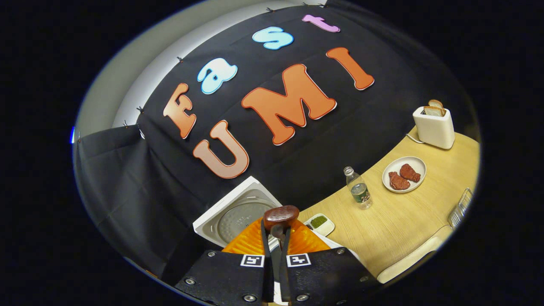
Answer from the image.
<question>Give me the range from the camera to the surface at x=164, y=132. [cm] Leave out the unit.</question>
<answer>76.2</answer>
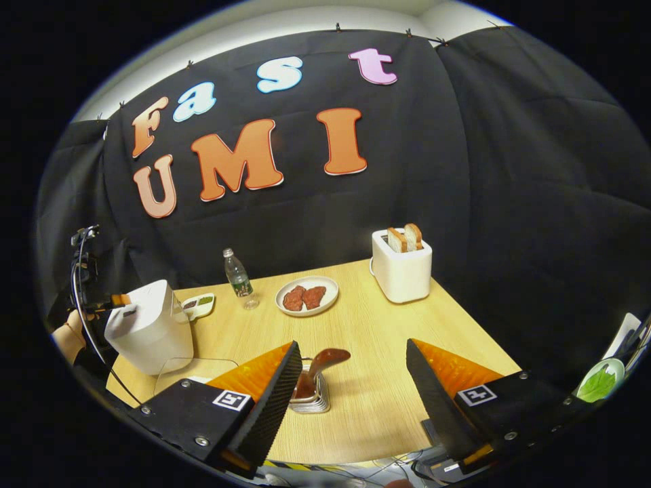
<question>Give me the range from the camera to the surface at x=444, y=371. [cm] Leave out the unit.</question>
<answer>8.2</answer>
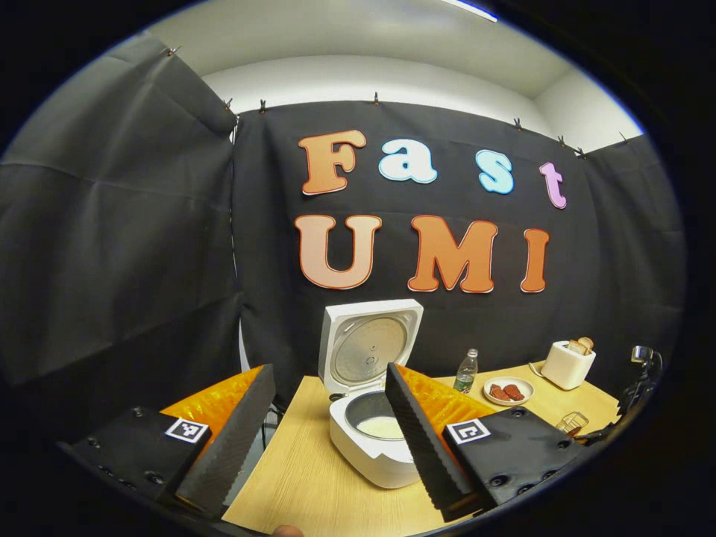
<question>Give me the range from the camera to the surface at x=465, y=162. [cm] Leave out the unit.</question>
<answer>86.3</answer>
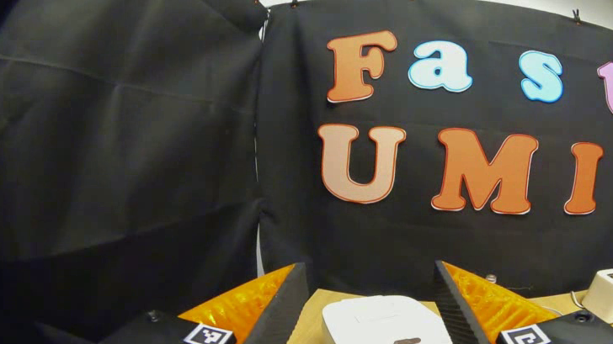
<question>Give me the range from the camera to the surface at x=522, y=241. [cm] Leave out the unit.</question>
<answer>68.4</answer>
